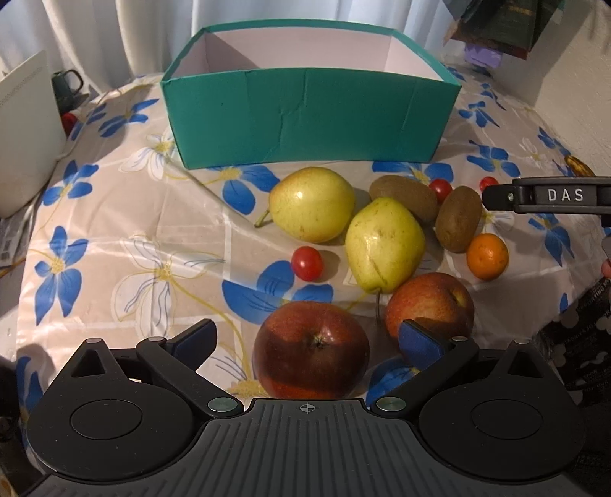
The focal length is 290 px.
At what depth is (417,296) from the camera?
169mm

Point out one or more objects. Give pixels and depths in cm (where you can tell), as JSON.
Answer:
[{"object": "dark red apple", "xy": [311, 350]}, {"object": "orange", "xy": [488, 255], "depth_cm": 21.2}, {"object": "teal box", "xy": [309, 119], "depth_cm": 25.1}, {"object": "cherry tomato", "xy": [306, 263], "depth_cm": 21.2}]

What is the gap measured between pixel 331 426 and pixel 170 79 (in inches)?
11.45

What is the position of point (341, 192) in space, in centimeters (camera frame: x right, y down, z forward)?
(2.7, -4.4, 21.0)

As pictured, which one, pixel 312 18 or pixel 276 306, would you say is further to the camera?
pixel 312 18

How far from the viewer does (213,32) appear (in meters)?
0.306

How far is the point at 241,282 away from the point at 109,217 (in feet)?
0.554

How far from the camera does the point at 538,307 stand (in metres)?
0.220

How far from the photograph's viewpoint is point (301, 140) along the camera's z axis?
0.897 feet

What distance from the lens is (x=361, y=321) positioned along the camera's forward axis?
0.683 feet

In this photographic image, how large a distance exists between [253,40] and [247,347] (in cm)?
40.3

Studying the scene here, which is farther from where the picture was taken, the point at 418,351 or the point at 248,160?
the point at 248,160

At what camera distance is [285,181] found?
21.7 cm

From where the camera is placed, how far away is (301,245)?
9.46 inches

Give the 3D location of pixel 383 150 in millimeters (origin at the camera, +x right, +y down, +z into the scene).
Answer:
(84, -112, 290)

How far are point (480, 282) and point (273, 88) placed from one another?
257 millimetres

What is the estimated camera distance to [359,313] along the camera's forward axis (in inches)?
8.32

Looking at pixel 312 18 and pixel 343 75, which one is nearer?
pixel 343 75
